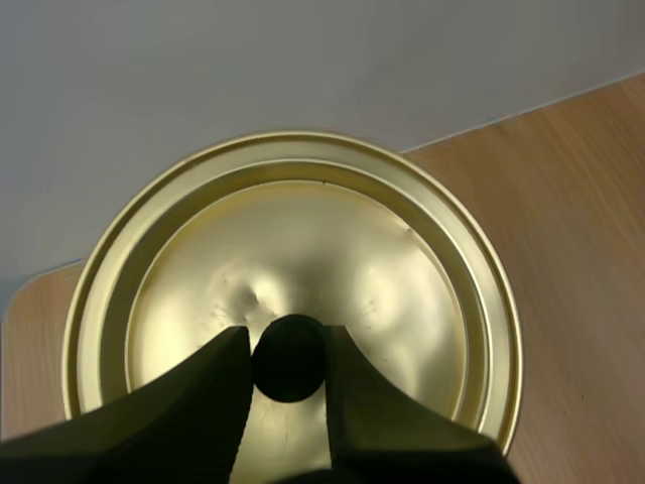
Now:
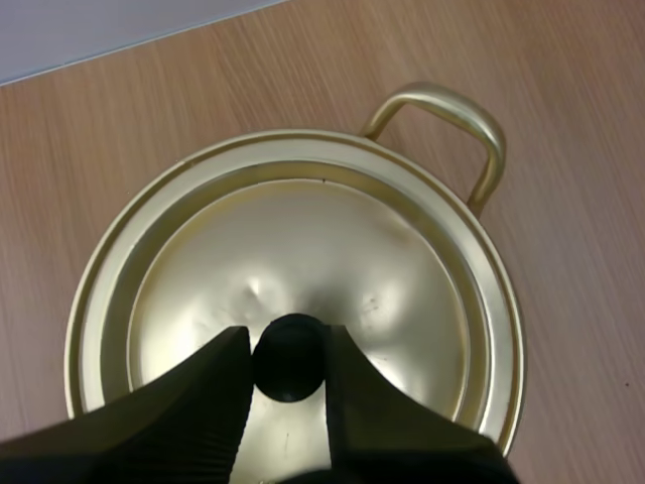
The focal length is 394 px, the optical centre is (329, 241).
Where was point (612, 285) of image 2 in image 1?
[548, 345]
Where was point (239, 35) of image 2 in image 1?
hidden
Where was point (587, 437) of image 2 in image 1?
[540, 448]
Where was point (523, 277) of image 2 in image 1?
hidden
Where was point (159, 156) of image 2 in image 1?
hidden
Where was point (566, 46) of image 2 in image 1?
[505, 196]
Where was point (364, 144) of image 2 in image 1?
moved
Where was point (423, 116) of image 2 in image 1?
hidden
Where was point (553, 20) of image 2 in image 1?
[496, 181]
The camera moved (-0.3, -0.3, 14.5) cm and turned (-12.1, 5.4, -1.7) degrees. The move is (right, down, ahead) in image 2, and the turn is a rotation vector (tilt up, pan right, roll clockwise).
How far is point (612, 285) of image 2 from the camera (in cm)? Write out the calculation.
Match in image 1: (548, 345)
Lens distortion: small
With the camera's turn undone = (548, 345) rotated by (12.1, -5.4, 1.7) degrees = (494, 262)
Shift in x = 494 - 612 = -118 px
Pixels from centre = 494 - 329 = 165 px
Depth = (focal length * move right - pixels from centre * move ahead) / shift = (394 * (-0.3) - 165 * 14.5) / (-118) = (-118.2 - 2392.5) / (-118) = -2510.7 / (-118) = 21.3 cm
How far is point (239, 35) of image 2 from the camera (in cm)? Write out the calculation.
Match in image 1: hidden, so can't triangulate
Depth by eye ≈ 23.6 cm
